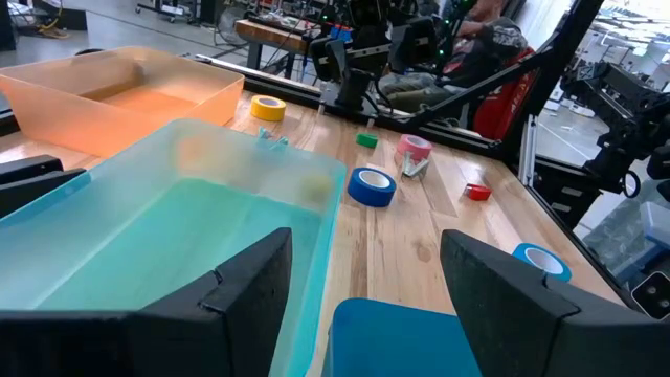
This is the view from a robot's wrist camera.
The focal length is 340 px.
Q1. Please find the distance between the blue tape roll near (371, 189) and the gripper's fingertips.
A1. Around 30.2 cm to the blue tape roll near (371, 189).

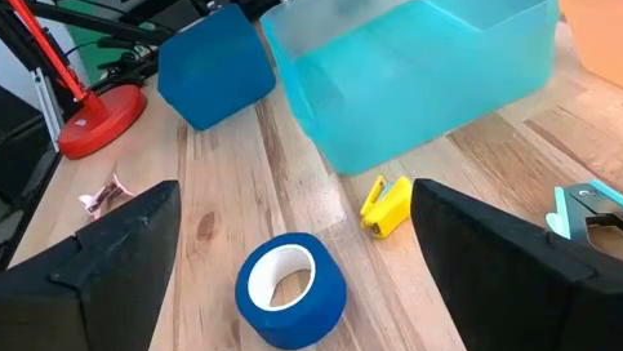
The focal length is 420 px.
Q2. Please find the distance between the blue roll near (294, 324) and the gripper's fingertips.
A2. Around 14.6 cm to the blue roll near (294, 324).

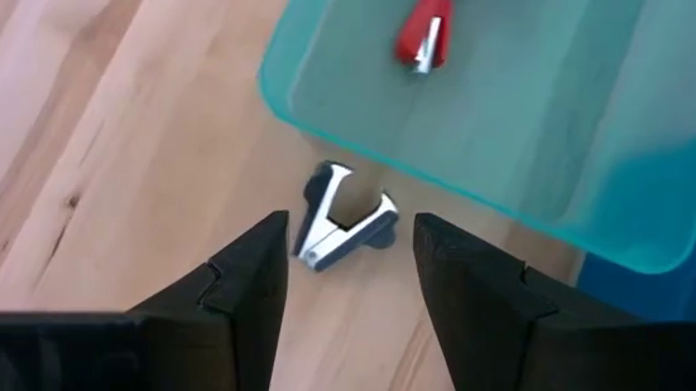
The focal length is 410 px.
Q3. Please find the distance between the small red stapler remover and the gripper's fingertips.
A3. Around 14.1 cm to the small red stapler remover.

